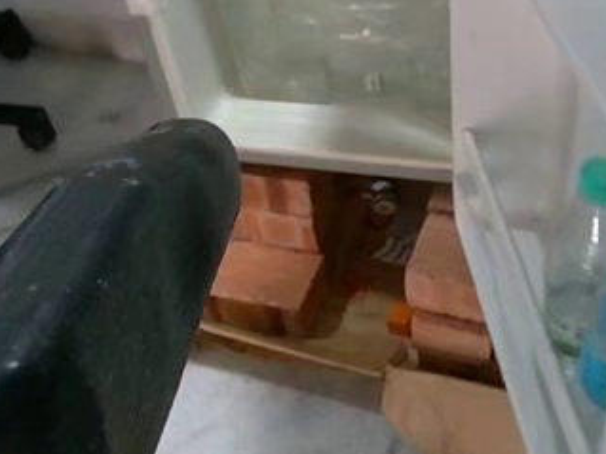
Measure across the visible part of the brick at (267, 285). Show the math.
Physical size ≈ 10.4 cm
Opposite edges: (258, 331), (275, 249)
Apparent size = √((275 - 258)² + (331 - 249)²) = 84 px
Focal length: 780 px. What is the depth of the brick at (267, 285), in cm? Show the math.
Depth = focal length · physical size / apparent size = 780 · 10.4 / 84 = 96.6 cm
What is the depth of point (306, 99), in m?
0.978
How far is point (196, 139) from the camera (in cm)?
9.3
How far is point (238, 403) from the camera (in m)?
0.925
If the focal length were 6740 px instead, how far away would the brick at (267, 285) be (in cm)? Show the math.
Depth = focal length · physical size / apparent size = 6740 · 10.4 / 84 = 834.5 cm
